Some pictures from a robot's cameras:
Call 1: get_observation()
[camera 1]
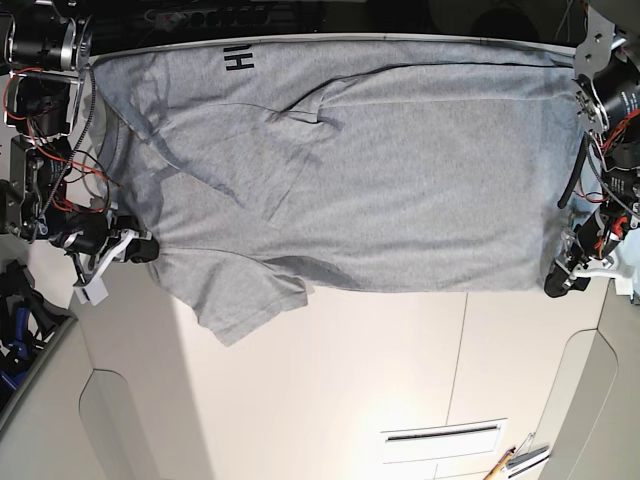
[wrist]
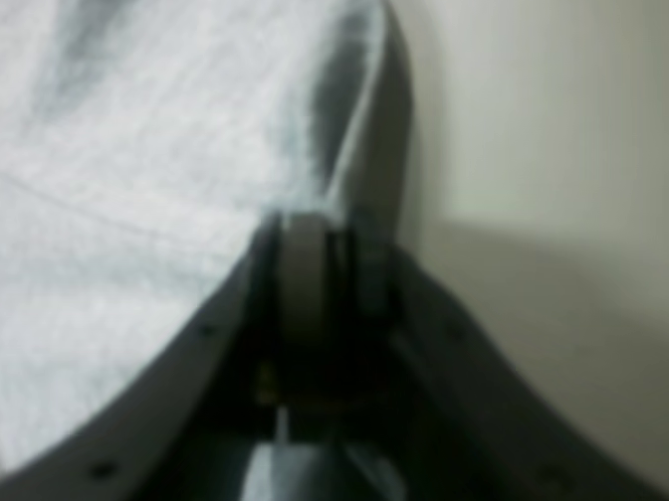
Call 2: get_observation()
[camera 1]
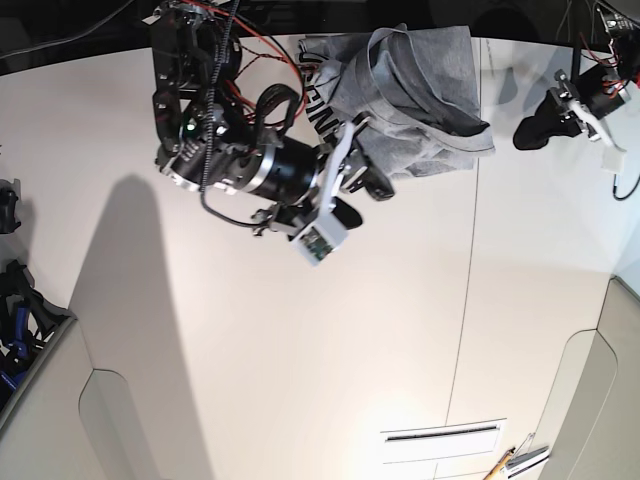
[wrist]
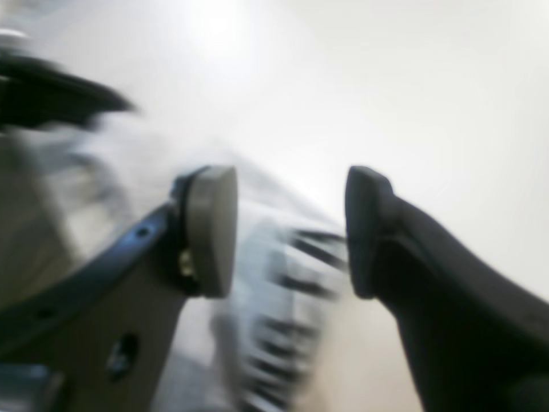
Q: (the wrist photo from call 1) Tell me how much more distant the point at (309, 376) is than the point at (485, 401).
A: 0.025 m
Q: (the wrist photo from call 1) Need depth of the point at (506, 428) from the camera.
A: 0.063 m
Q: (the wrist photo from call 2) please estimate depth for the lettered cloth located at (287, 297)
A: 0.232 m
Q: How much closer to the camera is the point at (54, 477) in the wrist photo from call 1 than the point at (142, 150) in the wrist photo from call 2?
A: 0.261 m
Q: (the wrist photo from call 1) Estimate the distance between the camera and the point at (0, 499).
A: 0.053 m
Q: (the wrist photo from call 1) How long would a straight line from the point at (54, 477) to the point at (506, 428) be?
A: 0.050 m
